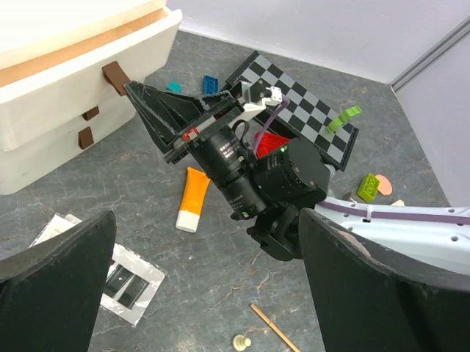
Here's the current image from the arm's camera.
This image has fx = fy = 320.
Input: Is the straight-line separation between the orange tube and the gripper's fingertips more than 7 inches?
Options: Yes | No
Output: Yes
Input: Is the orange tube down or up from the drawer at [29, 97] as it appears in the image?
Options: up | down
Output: down
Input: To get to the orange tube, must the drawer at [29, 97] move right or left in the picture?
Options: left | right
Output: right
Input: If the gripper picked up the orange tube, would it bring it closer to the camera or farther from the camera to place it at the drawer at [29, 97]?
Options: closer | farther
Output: closer
